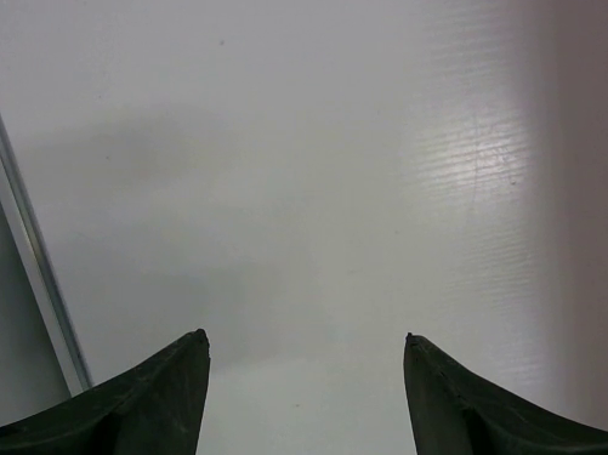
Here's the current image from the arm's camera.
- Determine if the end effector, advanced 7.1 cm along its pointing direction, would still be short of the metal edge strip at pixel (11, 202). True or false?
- True
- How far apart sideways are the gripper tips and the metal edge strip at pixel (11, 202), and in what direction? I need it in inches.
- 7.1 in left
